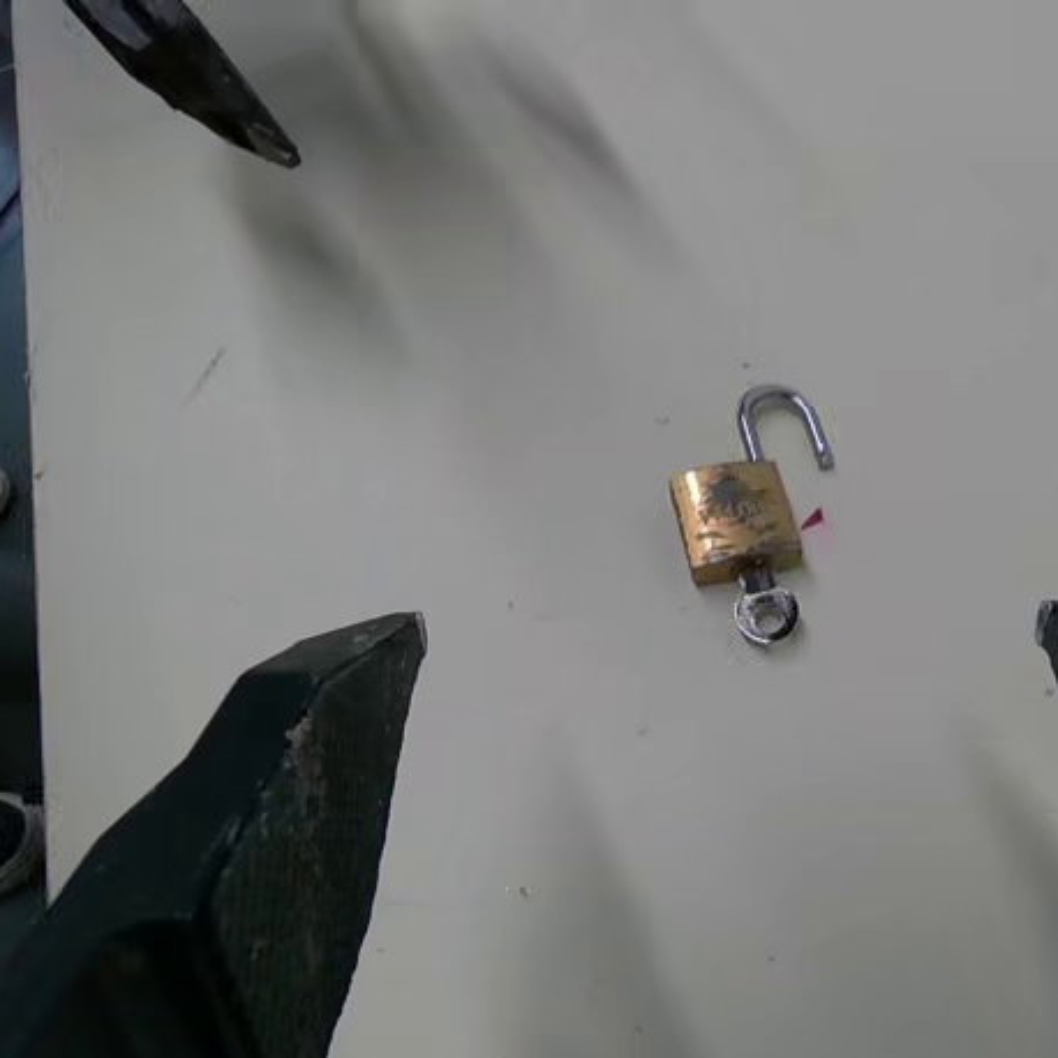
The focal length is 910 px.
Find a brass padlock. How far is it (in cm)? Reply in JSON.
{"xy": [733, 509], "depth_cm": 18.6}
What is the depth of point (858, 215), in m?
0.232
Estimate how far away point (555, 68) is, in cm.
26.6
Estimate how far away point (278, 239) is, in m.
0.236
